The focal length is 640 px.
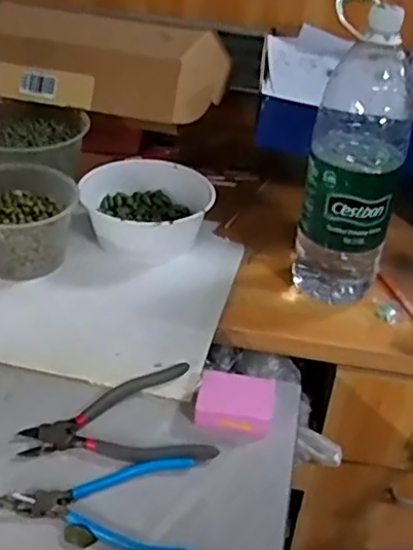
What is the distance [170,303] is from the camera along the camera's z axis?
743mm

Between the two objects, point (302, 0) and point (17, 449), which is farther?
point (302, 0)

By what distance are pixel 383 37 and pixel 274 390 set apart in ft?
1.201

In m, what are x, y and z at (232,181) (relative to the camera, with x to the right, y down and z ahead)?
(0.042, -0.149, 1.031)

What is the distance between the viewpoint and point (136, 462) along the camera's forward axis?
571 mm

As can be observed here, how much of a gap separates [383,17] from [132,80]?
0.401 m

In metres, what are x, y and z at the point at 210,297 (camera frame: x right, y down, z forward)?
(0.005, 0.027, 0.769)

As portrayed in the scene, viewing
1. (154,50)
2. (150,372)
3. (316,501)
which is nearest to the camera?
(150,372)

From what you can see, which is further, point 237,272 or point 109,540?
point 237,272

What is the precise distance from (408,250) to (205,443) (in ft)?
1.482

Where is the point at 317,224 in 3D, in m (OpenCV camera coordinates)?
(0.127, -0.057, 0.728)

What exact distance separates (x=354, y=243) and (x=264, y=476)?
0.945 feet

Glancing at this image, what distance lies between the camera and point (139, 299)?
2.422ft

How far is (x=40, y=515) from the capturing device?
52.6cm

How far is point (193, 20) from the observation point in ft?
3.766

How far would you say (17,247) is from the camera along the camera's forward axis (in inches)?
28.90

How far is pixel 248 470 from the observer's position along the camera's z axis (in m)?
0.572

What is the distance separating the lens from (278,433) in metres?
0.595

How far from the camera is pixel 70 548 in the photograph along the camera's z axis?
0.506m

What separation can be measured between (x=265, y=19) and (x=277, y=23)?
23mm

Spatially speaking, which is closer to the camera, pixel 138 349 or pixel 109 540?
pixel 109 540

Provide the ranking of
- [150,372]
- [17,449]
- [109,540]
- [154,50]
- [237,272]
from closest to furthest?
[109,540], [17,449], [150,372], [237,272], [154,50]

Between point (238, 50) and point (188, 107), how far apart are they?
27.7 centimetres
